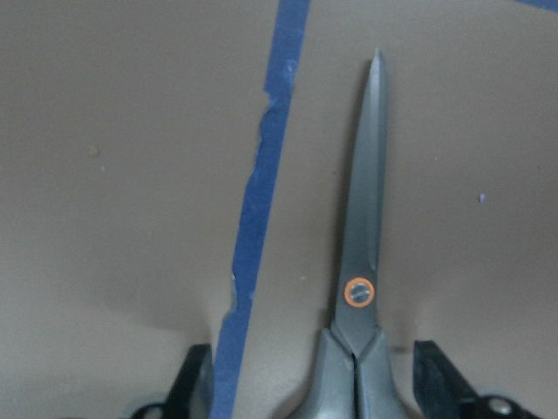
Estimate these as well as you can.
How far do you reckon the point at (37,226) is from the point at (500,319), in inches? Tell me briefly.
Going straight from the point at (37,226) to the point at (500,319) covers 6.9 in.
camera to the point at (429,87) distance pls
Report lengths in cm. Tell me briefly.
The point at (429,87) is at a depth of 14.1 cm.
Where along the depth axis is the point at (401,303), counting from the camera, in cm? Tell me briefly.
Seen from the camera, the point at (401,303) lies at a depth of 15.3 cm.
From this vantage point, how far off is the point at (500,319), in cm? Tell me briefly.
The point at (500,319) is at a depth of 15.8 cm.
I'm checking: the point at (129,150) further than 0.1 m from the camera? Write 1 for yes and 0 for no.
1
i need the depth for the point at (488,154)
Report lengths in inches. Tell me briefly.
The estimated depth of the point at (488,154) from the camera is 5.8 in.
